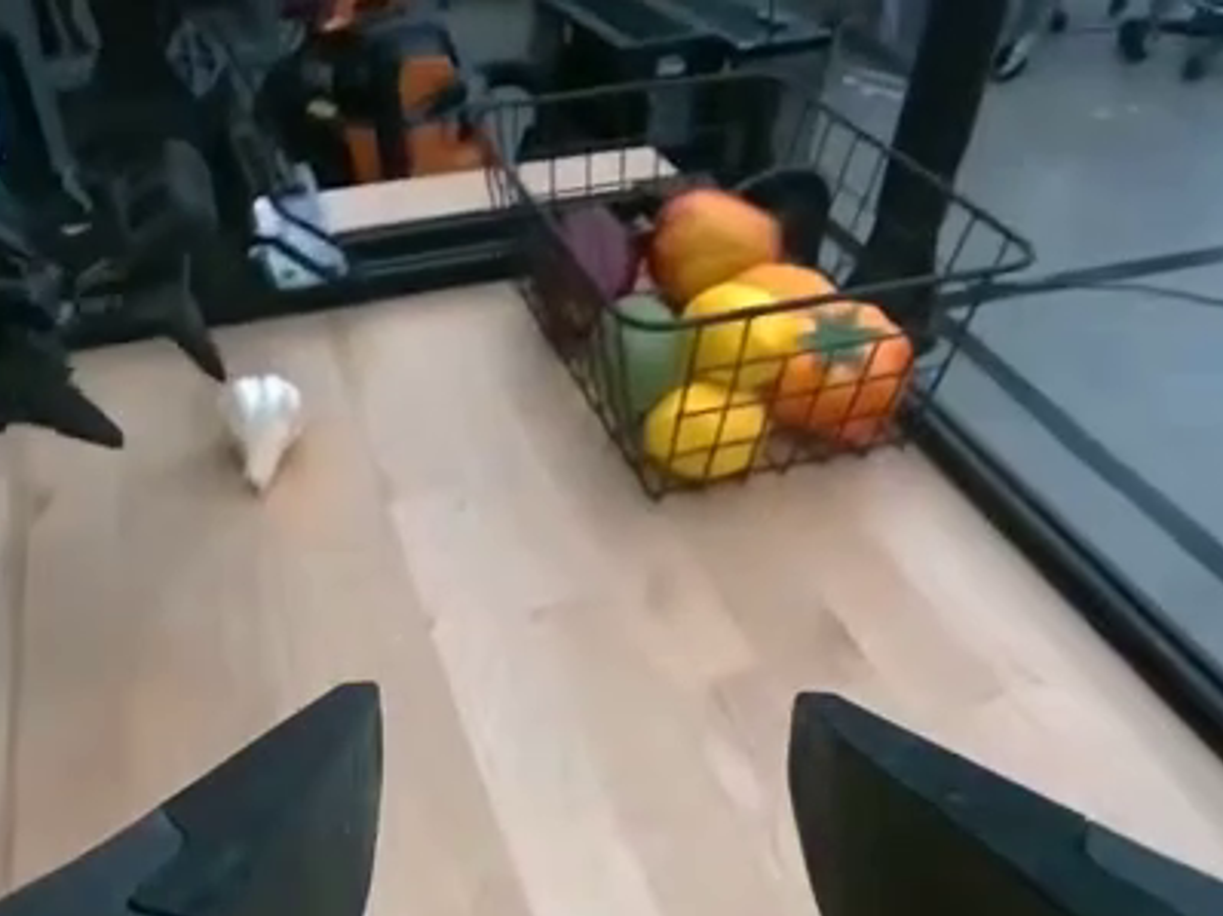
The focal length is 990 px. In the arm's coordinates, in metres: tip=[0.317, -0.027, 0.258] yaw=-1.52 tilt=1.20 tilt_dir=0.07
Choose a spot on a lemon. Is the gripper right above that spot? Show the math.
Lemon: pixel (703, 427)
Spot straight below the gripper: below the image
Gap right in the image ~ 0.081 m
Gap up in the image ~ 0.361 m
Image right, in the arm's axes = (cos(yaw), sin(yaw)) = (cos(-1.52), sin(-1.52)) = (0.051, -0.999)
Image up, in the arm's axes = (-sin(yaw), cos(yaw)) = (0.999, 0.051)
Move = gap right * image right + gap up * image up = 0.081 * (0.051, -0.999) + 0.361 * (0.999, 0.051) = (0.365, -0.063) m
New position = tip + move = (0.317, -0.027) + (0.365, -0.063) = (0.682, -0.090) m
Distance to move = sqrt(0.365**2 + (-0.063)**2) = 0.370 m
Lined up (within 0.02 m)? 0.370 >= 0.02, so no
